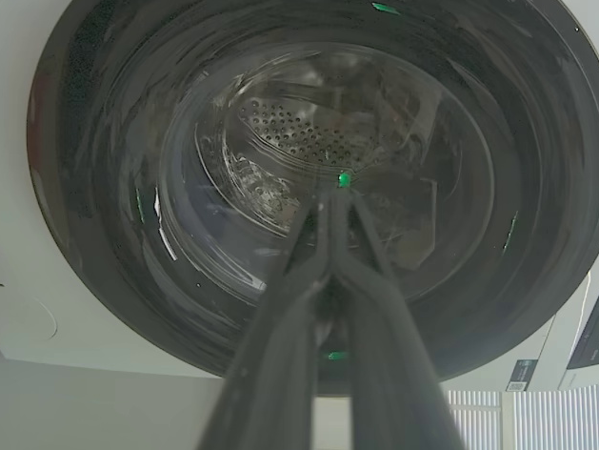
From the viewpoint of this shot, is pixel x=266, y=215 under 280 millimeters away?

Nope

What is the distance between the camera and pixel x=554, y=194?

365 millimeters

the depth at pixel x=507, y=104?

333 millimeters

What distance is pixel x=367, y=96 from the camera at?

395 millimeters

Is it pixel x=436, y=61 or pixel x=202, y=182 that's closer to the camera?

Pixel x=436, y=61

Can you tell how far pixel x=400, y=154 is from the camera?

435 millimeters

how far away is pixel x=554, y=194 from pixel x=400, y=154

139 millimeters

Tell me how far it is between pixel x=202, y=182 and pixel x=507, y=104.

289 millimeters

